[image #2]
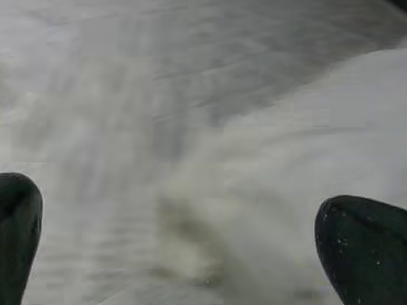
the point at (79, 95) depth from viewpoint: 618 millimetres.
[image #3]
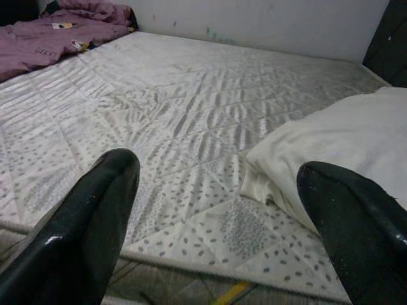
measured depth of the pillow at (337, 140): 357 millimetres.
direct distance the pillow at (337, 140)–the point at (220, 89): 532 millimetres.
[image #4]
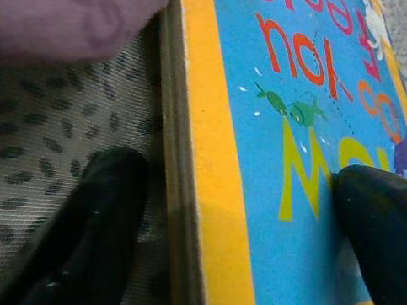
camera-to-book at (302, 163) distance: 98 millimetres.
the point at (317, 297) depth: 85 millimetres.
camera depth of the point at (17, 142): 81 millimetres.
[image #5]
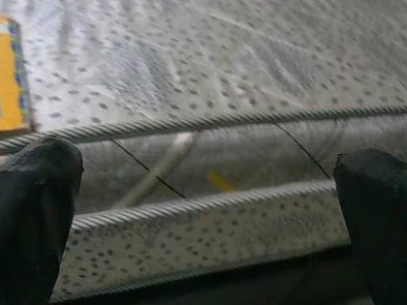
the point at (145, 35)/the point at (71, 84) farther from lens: The point at (145, 35).
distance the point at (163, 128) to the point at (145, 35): 145 millimetres.
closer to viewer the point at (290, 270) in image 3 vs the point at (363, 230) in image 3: The point at (363, 230) in image 3.
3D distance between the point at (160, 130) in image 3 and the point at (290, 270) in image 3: 388 millimetres.
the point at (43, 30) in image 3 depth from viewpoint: 1115 millimetres.
